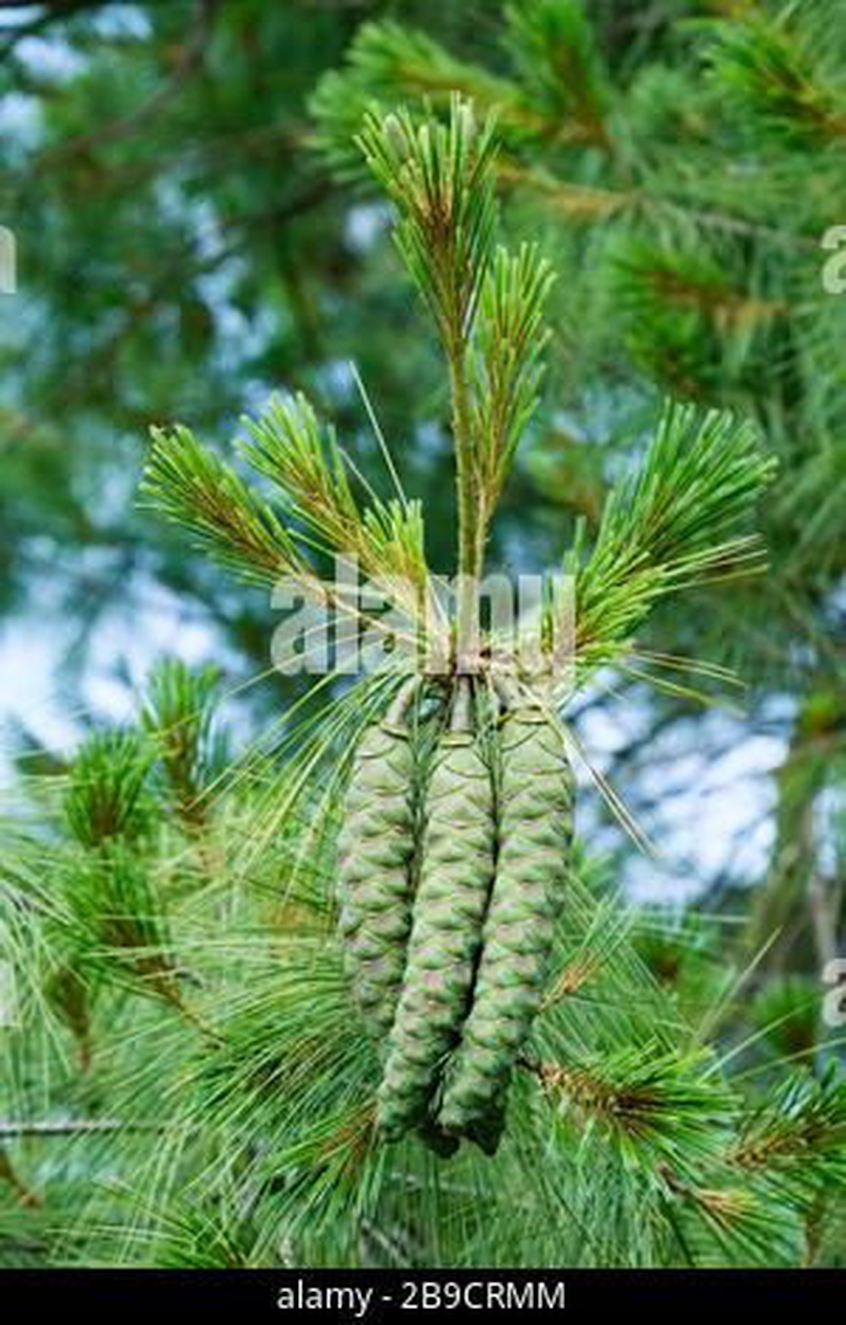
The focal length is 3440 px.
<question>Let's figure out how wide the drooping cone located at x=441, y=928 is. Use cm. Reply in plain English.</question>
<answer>The drooping cone located at x=441, y=928: about 3 cm.</answer>
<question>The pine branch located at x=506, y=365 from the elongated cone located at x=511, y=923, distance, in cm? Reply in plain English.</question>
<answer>It's about 24 cm.</answer>
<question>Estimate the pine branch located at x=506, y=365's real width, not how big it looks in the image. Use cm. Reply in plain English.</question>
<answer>Probably around 3 cm.</answer>
